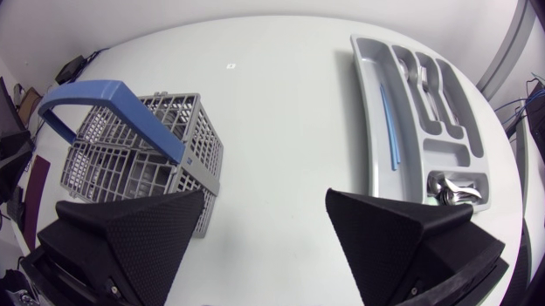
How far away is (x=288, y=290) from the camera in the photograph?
0.672 feet

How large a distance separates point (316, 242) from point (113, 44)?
1026mm

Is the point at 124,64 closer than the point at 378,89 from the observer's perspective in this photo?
No

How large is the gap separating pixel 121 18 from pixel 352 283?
3.299ft

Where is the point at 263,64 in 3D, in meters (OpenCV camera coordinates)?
(-0.018, -0.184, 0.386)

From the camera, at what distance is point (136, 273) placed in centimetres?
4.5

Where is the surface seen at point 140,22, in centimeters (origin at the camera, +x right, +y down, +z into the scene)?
(-49.9, -48.9, 50.1)

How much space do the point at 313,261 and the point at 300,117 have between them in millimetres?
220

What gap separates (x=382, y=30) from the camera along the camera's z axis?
0.454 meters

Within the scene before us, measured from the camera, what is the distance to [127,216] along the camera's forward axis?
4.7cm

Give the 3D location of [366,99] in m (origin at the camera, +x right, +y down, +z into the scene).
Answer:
(0.141, -0.078, 0.266)

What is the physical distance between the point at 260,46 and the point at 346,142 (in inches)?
11.82

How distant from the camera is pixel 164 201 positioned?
69 millimetres

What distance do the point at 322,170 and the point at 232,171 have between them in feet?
0.422

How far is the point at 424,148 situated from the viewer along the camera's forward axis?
0.255 meters

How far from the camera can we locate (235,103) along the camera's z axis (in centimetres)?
34.2

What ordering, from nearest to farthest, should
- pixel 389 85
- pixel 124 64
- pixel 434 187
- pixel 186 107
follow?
pixel 186 107 < pixel 434 187 < pixel 389 85 < pixel 124 64

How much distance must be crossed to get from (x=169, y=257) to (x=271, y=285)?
190 millimetres

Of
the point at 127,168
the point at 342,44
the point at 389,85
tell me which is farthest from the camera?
the point at 342,44

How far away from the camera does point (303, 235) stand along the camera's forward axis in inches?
9.33

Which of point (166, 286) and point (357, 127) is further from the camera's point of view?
point (357, 127)

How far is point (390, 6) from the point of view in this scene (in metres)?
0.404
